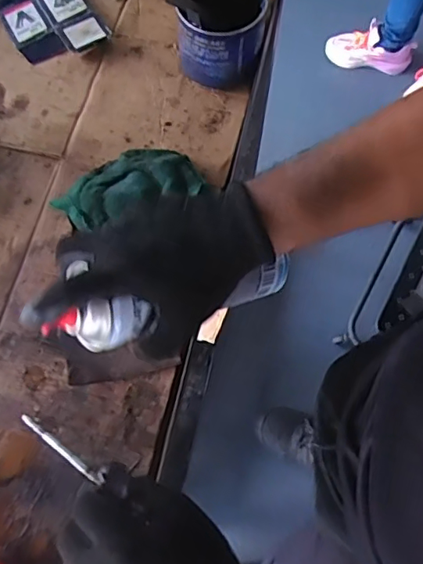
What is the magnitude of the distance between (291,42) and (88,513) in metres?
1.533

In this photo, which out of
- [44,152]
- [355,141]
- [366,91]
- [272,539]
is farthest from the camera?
[366,91]

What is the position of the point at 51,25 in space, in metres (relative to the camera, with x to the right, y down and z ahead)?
(-0.206, -0.331, 0.660)

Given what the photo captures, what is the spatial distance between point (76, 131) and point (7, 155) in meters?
0.087

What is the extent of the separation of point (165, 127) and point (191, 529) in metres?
0.439

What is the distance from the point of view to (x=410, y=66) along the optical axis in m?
1.586

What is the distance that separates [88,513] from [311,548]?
395mm

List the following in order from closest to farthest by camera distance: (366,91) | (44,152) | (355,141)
(355,141), (44,152), (366,91)

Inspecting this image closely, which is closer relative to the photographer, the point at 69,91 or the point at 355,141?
the point at 355,141

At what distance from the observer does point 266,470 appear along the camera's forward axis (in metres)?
1.315

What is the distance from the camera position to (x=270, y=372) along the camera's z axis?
1343mm

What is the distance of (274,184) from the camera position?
36.0 centimetres

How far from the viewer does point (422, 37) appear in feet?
5.065

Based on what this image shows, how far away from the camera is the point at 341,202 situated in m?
0.356

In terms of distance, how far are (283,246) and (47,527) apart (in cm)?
35.9

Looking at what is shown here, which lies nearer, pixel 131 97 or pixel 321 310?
pixel 131 97

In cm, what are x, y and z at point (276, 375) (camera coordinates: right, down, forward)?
(16.2, 23.4, 134.4)

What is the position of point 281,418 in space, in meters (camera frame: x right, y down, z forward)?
(0.164, 0.319, 1.271)

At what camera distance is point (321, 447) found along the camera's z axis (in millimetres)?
565

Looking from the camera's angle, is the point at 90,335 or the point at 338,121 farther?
the point at 338,121

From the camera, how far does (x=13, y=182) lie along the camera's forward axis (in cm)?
60.4

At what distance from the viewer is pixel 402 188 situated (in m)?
0.353

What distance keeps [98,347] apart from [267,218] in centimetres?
15.3
